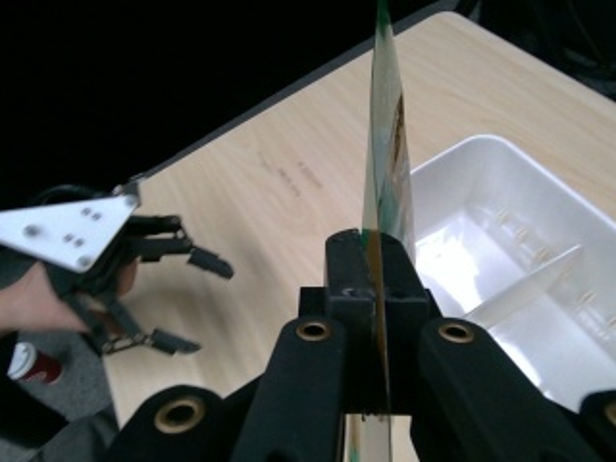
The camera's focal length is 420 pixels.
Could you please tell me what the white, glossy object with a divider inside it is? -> A divided plastic tray.
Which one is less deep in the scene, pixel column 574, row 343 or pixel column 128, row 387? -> Pixel column 574, row 343, it seems.
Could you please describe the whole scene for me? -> In the foreground, black gripper jaws with brass-coloured fittings pinch a thin, flat item seen nearly edge-on. Beneath it is a pale wood-grain table with a white compartmented container on the right. On the left, a person's hand is at a black finger-like device with a white plate, and a red and white cup is visible below near the floor.
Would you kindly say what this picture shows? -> A black gripper holds a thin, flat item upright above a light wooden table, with a white container to the right and a hand beside another black mechanical device to the left.
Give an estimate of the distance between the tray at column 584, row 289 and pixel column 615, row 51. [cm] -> About 122.1 centimetres apart.
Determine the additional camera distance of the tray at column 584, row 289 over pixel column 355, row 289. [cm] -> 24.9 centimetres farther.
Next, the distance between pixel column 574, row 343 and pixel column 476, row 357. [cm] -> 33.1 centimetres
